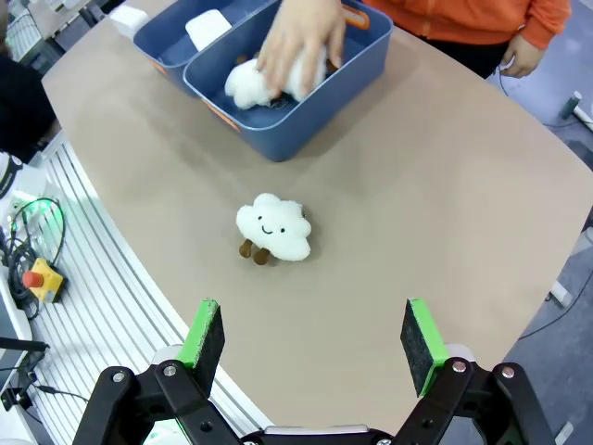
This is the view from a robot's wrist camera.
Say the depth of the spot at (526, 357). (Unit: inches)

42.0 in

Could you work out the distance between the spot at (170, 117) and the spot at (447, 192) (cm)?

46.3 cm

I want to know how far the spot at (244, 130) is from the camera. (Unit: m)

0.403 m

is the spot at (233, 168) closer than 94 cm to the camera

yes

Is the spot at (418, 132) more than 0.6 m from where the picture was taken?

no

